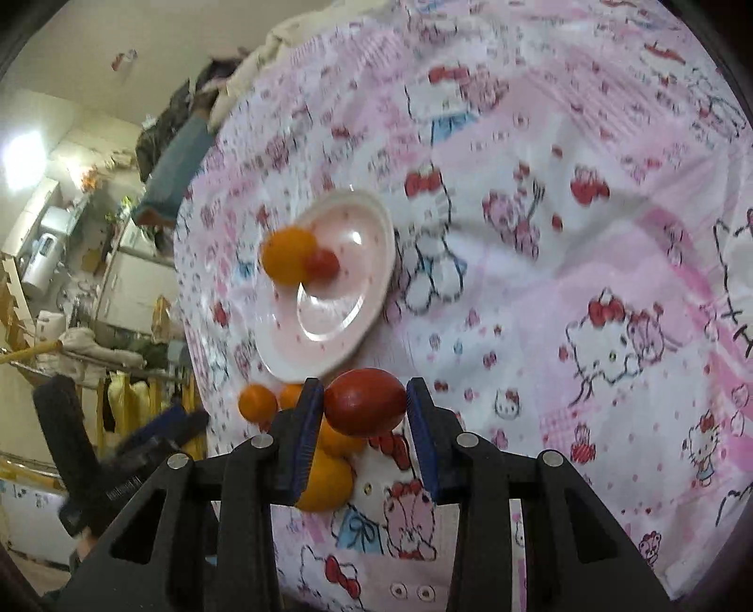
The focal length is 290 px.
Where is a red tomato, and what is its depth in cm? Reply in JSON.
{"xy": [364, 402], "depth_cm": 10.9}
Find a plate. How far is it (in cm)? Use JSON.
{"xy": [329, 324], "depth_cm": 27.3}
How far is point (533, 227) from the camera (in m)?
0.162
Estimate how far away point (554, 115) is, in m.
0.141
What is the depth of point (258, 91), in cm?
53.6
